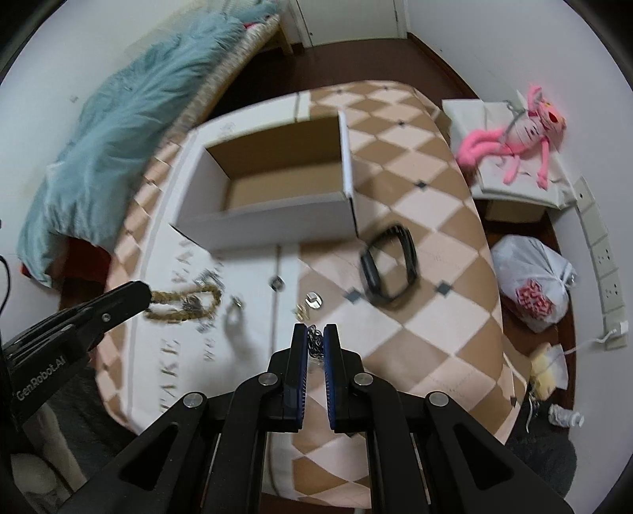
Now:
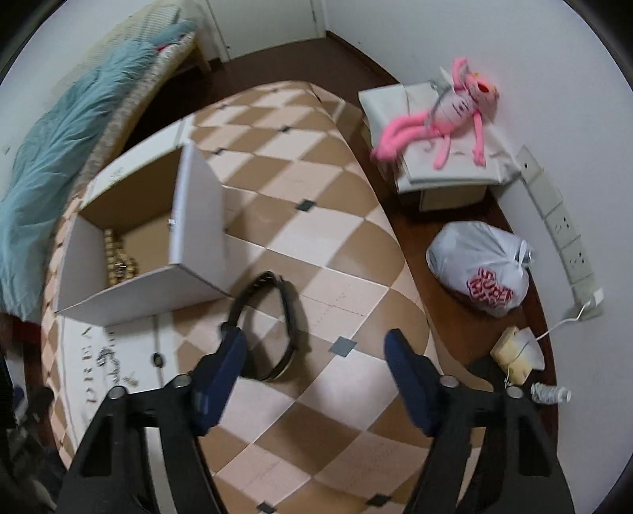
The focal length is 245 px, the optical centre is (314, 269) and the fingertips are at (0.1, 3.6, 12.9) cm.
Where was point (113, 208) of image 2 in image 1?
[237, 153]
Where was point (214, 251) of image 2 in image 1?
[355, 200]
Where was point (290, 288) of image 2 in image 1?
[412, 240]
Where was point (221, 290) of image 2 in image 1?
[357, 231]
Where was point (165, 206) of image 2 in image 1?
[285, 162]
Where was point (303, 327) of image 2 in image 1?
[417, 270]
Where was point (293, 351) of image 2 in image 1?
[409, 286]
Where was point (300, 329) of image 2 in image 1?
[416, 271]
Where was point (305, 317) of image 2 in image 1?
[418, 263]
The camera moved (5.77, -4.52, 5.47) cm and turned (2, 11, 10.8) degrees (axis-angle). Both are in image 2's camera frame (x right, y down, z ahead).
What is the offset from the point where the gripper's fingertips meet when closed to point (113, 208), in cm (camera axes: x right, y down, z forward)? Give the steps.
Match in image 1: (237, 153)
Lens distortion: too large to triangulate
Depth by eye ≈ 18.8 cm
Right of the camera ≈ -21.4 cm
Down from the camera ≈ -6.4 cm
From the fingertips = (right, down, depth) − fingertips = (-21.4, -6.4, 18.8) − (0.1, 3.6, 12.9) = (-21.5, -10.0, 5.9) cm
Between the fingers? no
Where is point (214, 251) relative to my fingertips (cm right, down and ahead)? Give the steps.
Match in image 1: (355, 200)
Lens distortion: too large to triangulate
Depth by eye ≈ 17.2 cm
Right of the camera ≈ -7.5 cm
Down from the camera ≈ -1.3 cm
From the fingertips = (right, down, depth) − fingertips = (-7.5, -1.3, 17.2) − (0.1, 3.6, 12.9) = (-7.6, -4.9, 4.3) cm
Between the fingers? no
